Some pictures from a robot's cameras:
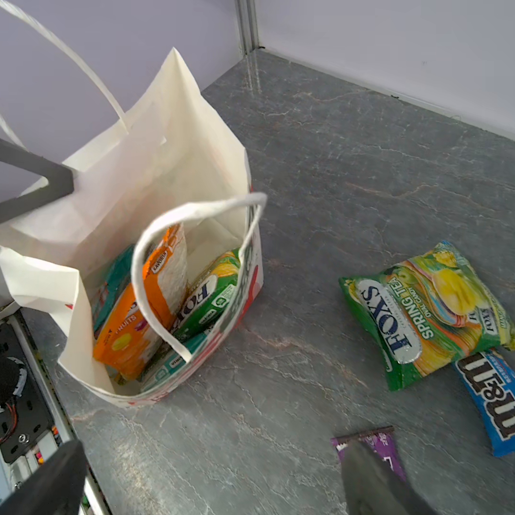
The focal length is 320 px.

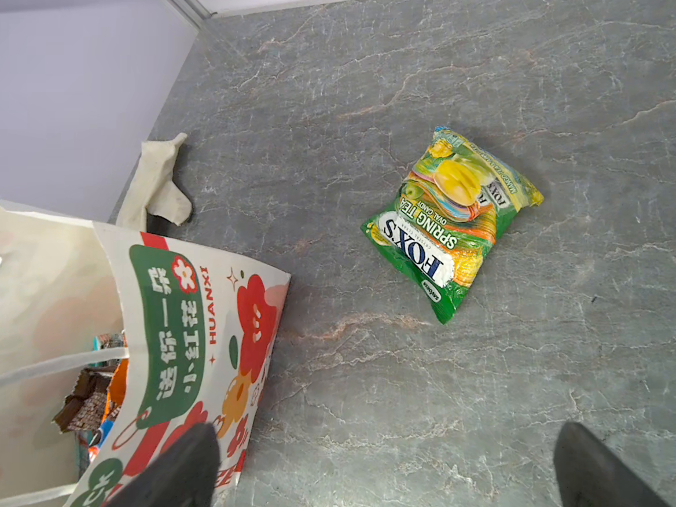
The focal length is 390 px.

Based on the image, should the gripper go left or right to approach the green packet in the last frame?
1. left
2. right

2

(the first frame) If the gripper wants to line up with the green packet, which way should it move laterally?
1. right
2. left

1

